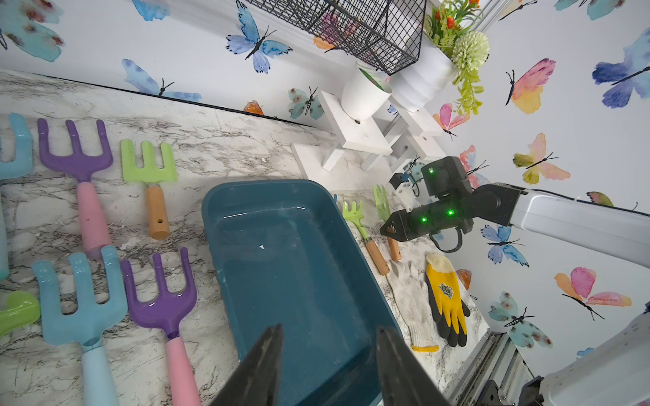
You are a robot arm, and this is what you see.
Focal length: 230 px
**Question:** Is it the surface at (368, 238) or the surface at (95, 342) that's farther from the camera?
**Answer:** Between the surface at (368, 238) and the surface at (95, 342), the greater distance from the camera belongs to the surface at (368, 238).

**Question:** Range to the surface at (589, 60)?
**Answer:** The camera sees the surface at (589, 60) at a depth of 51.6 cm.

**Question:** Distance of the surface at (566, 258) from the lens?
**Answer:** By my estimate, the surface at (566, 258) is 57.3 cm from the camera.

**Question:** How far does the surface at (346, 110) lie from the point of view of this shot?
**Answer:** Measured from the camera, the surface at (346, 110) is 50.8 cm away.

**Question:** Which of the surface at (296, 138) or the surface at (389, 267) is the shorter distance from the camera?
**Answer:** Comparing the surface at (296, 138) with the surface at (389, 267), the nearer to the camera is the surface at (389, 267).

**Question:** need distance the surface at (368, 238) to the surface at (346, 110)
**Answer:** The distance separating the surface at (368, 238) and the surface at (346, 110) is roughly 28.5 cm.

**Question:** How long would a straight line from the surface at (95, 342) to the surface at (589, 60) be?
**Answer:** The distance of the surface at (95, 342) from the surface at (589, 60) is about 99.2 cm.

